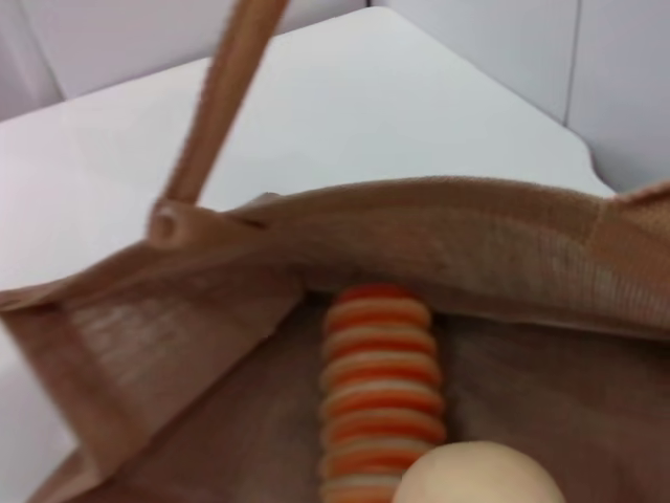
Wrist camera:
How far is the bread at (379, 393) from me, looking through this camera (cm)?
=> 29.4 cm
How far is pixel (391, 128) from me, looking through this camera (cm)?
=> 56.9 cm
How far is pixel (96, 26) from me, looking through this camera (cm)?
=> 69.1 cm
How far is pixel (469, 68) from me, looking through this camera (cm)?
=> 62.7 cm
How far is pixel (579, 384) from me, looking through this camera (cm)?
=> 32.5 cm
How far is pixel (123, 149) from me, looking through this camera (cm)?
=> 61.2 cm
